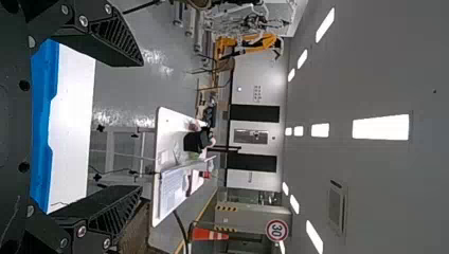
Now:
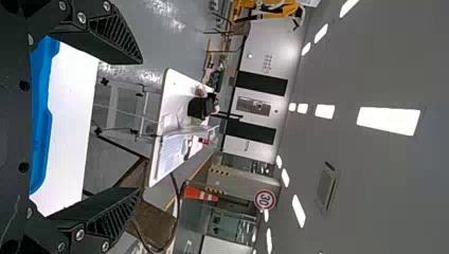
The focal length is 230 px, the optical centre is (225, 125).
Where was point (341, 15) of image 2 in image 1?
[317, 40]
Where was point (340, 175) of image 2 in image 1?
[348, 191]
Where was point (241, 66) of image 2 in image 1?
[233, 99]
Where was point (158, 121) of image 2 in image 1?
[155, 158]
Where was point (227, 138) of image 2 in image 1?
[229, 171]
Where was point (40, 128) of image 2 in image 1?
[42, 164]
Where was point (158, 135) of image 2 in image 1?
[156, 172]
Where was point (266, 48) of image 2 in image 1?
[253, 79]
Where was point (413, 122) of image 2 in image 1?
[405, 126]
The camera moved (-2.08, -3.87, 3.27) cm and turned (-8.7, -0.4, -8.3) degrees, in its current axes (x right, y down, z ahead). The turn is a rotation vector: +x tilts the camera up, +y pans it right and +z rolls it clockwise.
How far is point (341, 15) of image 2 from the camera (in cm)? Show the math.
Same point in image 1: (317, 40)
Lens distortion: small
Without the rotation = (317, 40) rotated by (8.7, 0.4, 8.3) degrees = (340, 13)
Shift in y = 13 - 15 = -2 px, too small to triangulate
Depth by eye ≈ 524.9 cm
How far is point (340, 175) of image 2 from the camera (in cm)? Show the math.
Same point in image 1: (348, 191)
Lens distortion: small
Without the rotation = (348, 191) rotated by (8.7, 0.4, 8.3) degrees = (338, 171)
Shift in y = 171 - 175 = -4 px, too small to triangulate
Depth by eye ≈ 366.9 cm
